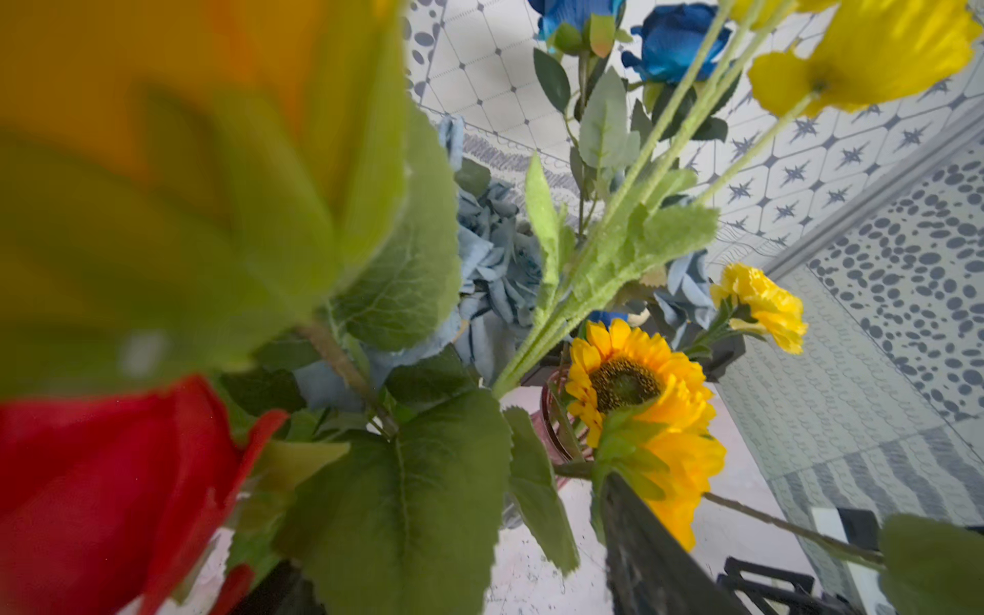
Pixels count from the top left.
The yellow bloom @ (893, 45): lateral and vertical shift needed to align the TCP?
Approximately 143 millimeters right and 108 millimeters up.
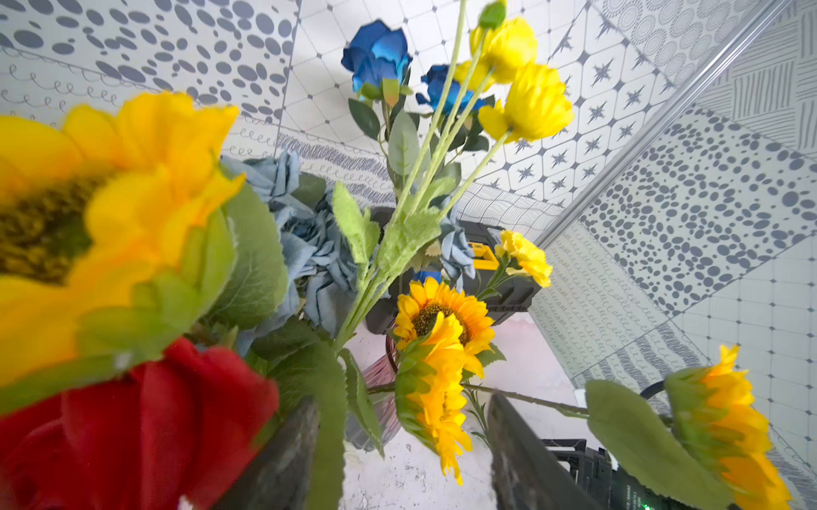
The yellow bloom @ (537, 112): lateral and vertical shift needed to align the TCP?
Approximately 84 millimeters right and 78 millimeters up.
